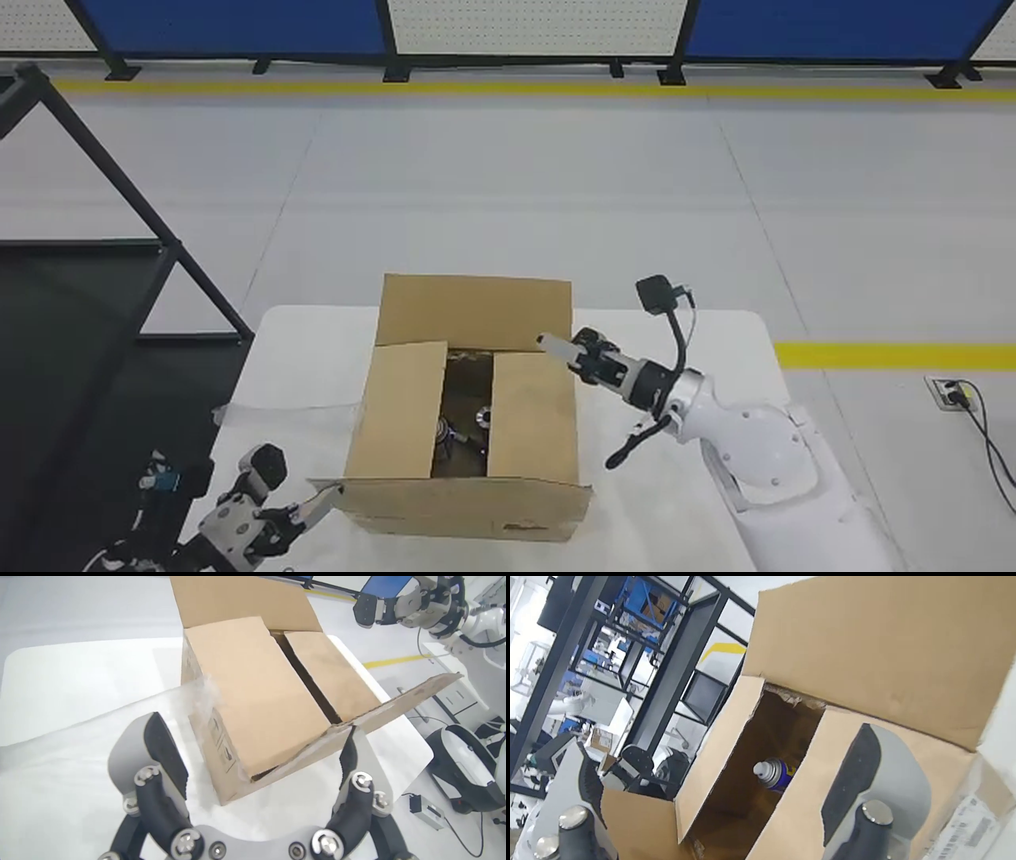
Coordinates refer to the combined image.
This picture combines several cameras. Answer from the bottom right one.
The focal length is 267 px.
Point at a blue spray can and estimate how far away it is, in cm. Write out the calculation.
Position in the image: (773, 774)
Edges: (765, 785), (780, 760)
Apparent size = √((780 − 765)² + (785 − 760)²) = 29 px
Actual size ≈ 3.8 cm
Depth = focal length × actual size ÷ apparent size = 267 × 3.8 ÷ 29 = 35.0 cm
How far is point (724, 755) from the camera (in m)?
0.349
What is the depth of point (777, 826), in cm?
24.4
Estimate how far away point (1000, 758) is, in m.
0.248
